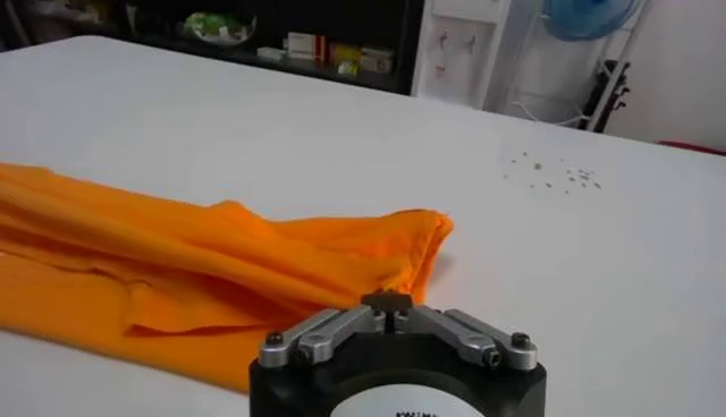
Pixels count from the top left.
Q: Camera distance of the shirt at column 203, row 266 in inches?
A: 10.4
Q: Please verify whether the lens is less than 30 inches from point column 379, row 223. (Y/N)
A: Y.
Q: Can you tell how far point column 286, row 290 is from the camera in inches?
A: 10.2
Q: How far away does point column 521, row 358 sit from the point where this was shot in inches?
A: 5.7
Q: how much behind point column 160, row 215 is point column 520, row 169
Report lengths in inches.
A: 5.8
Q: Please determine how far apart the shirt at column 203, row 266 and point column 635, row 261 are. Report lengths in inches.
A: 14.6
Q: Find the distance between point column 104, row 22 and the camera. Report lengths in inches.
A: 80.7
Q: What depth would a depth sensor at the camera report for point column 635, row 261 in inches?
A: 13.3
